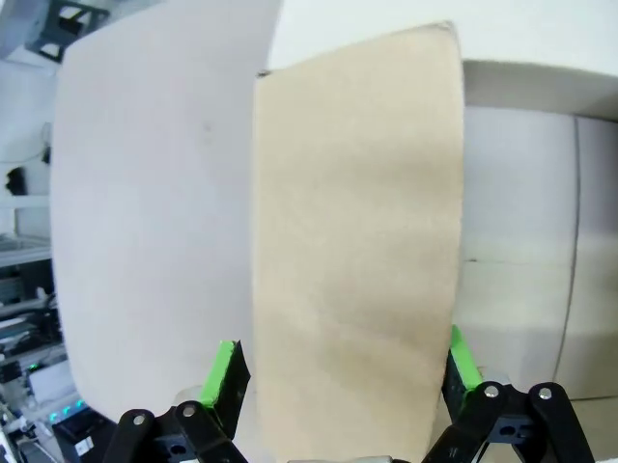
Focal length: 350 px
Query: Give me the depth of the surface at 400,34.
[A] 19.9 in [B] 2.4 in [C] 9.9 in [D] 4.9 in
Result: D
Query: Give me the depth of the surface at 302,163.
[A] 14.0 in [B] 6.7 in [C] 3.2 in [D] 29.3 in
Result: B
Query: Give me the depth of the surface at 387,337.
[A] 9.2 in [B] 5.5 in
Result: B
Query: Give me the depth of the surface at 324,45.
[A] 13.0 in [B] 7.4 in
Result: B
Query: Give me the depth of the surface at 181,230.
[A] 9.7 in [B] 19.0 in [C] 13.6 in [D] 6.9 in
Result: C
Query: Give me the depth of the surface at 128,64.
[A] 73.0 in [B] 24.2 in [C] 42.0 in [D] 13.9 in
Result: D
